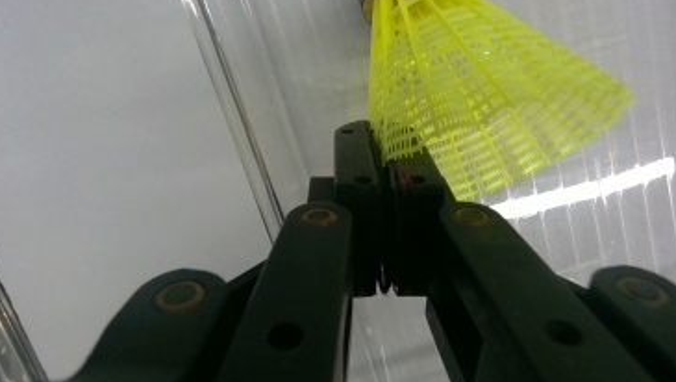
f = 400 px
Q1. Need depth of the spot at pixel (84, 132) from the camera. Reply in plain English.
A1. About 13.7 cm.

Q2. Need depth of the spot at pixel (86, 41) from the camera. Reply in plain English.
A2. Looks like 13.1 cm.

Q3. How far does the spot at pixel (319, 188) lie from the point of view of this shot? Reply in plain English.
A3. Somewhere near 9.8 cm.

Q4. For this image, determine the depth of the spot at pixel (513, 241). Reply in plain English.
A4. Estimated at 7.1 cm.

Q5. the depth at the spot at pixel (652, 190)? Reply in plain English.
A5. 15.3 cm from the camera.

